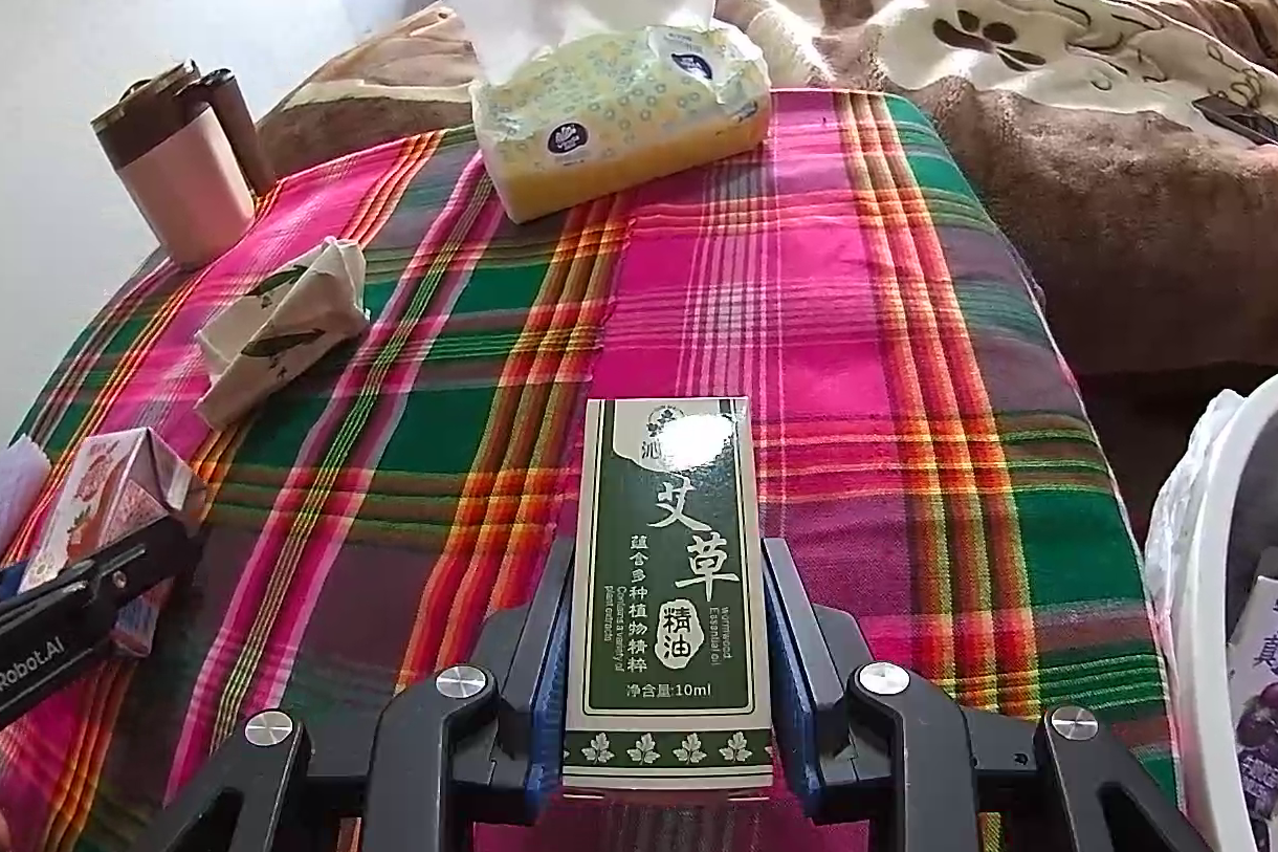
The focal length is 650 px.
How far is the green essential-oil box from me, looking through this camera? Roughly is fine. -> about 10 cm
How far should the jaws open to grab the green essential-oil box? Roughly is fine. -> about 3 cm
